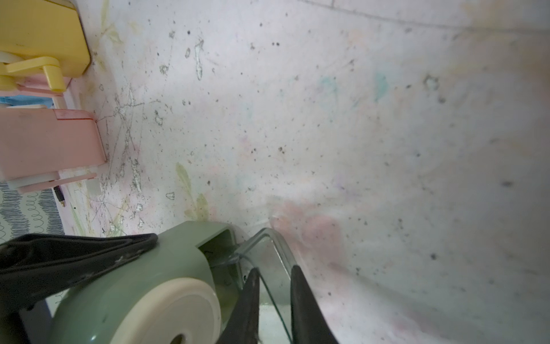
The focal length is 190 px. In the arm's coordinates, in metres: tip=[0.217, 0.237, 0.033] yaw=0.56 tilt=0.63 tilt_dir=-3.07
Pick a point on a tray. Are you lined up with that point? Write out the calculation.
Tray: pixel (267, 248)
Going straight down, the gripper lands at: (293, 255)
Error right in the image ≈ -0.017 m
Error up in the image ≈ 0.000 m
Image right, in the arm's axes = (cos(yaw), sin(yaw)) = (cos(0.56), sin(0.56)) = (0.847, 0.531)
Image up, in the arm's axes = (-sin(yaw), cos(yaw)) = (-0.531, 0.847)
Move = error right × image right + error up × image up = -0.017 × (0.847, 0.531) + 0.000 × (-0.531, 0.847) = (-0.014, -0.009) m
Target = tip + move = (0.217, 0.237) + (-0.014, -0.009) = (0.203, 0.228) m
Distance to move = √((-0.014)² + (-0.009)²) = 0.017 m
Lined up (within 0.02 m)? 0.017 < 0.02, so yes
